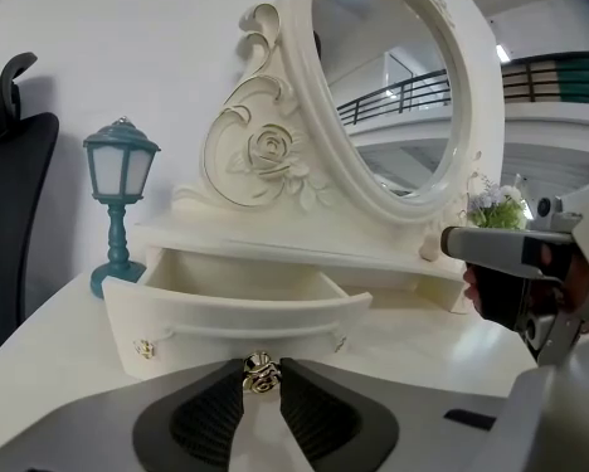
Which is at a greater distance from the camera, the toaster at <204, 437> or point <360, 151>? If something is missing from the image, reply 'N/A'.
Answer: N/A
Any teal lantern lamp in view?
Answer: Yes.
